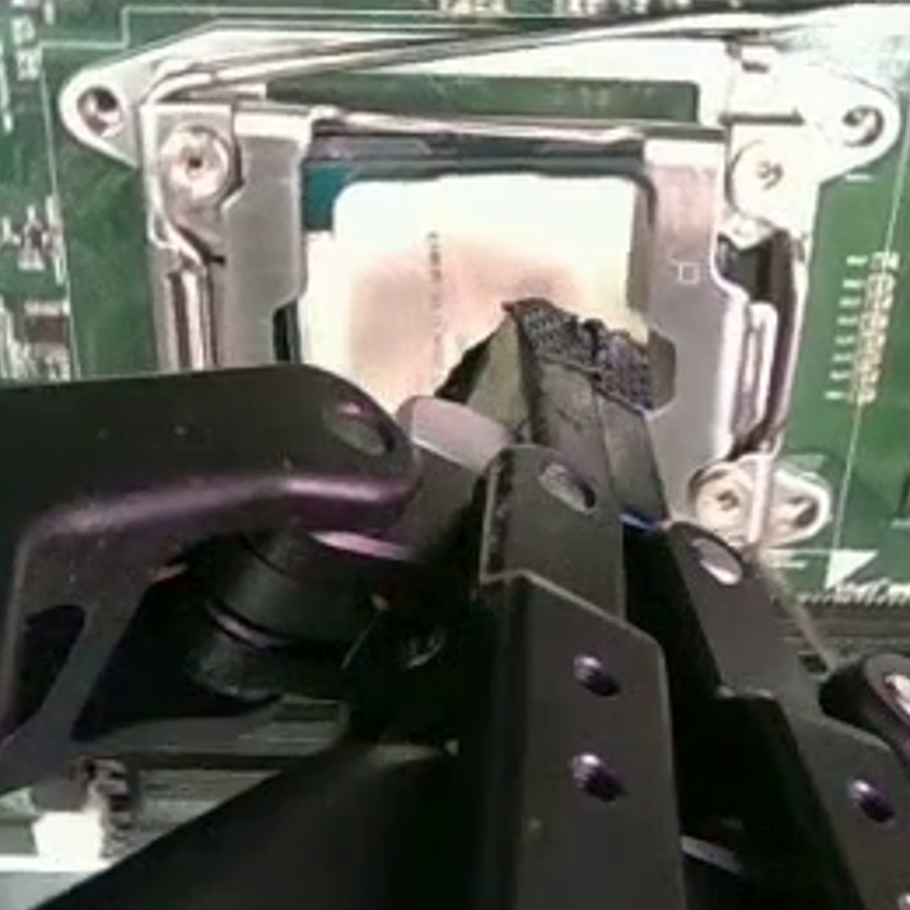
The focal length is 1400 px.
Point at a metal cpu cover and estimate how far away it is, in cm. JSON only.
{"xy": [327, 232], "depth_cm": 17.2}
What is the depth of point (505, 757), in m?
0.080
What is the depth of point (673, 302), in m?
0.178
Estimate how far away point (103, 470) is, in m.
0.091
